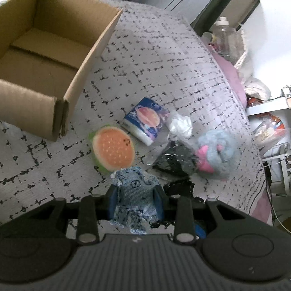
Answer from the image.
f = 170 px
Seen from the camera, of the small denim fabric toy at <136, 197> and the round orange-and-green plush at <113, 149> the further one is the round orange-and-green plush.
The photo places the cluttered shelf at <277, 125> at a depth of 703 mm.
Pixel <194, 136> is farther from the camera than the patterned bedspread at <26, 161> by 163 mm.
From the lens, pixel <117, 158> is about 190 mm away.
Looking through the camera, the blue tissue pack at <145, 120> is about 228 mm away.
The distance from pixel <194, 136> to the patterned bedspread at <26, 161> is 286 mm.
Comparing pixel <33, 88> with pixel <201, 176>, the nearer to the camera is pixel <33, 88>.
